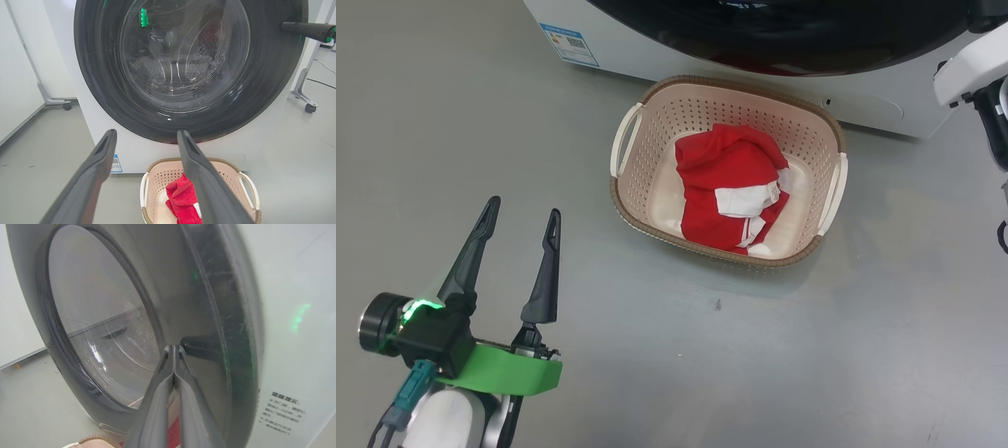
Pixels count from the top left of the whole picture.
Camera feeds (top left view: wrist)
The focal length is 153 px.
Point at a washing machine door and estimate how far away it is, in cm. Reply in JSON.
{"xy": [100, 62], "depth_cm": 34.5}
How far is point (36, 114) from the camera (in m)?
1.086
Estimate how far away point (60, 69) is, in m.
1.039
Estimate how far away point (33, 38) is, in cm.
93.3
